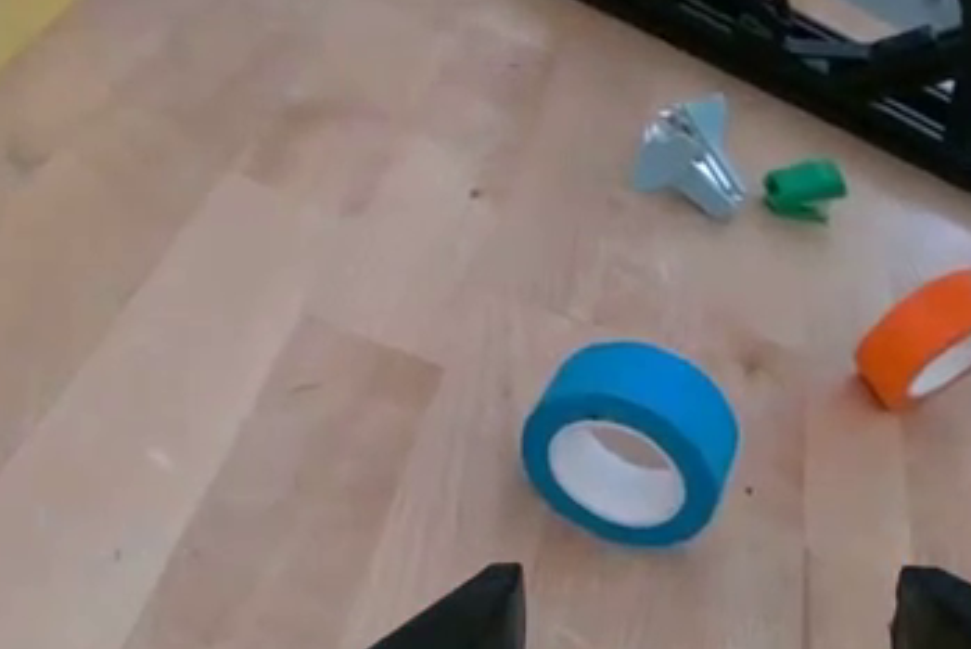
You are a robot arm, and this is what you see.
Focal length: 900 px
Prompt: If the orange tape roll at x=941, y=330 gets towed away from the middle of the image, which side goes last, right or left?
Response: Left

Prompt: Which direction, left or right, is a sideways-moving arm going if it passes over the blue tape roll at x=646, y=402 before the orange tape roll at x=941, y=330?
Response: Right

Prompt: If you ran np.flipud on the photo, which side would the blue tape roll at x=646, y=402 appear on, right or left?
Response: Right

